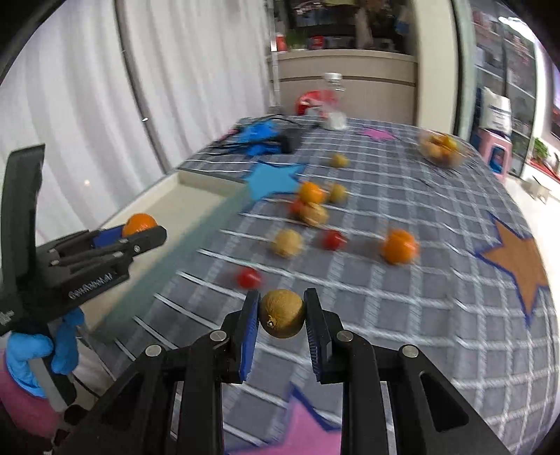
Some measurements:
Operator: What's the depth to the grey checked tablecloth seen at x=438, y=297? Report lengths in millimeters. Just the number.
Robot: 165
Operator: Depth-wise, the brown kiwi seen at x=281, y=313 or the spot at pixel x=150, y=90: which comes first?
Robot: brown kiwi seen at x=281, y=313
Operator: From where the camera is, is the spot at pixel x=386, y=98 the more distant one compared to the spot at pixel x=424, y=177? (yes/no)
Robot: yes
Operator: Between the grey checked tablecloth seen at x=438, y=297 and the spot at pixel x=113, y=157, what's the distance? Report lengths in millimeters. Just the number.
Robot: 889
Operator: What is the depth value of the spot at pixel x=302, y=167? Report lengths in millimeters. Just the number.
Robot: 375
